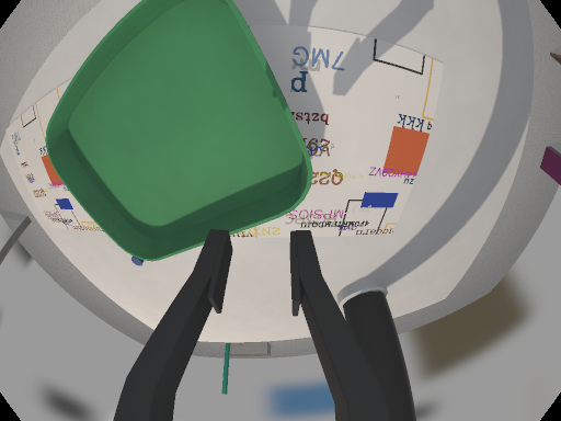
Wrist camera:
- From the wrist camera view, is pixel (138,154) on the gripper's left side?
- Yep
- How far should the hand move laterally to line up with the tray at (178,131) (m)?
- 0.075 m left
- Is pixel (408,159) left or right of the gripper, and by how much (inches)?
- 5.4 in right
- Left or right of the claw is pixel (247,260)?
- Left
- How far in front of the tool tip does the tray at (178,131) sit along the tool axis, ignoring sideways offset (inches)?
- 3.3 in
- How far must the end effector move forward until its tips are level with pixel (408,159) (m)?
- 0.094 m
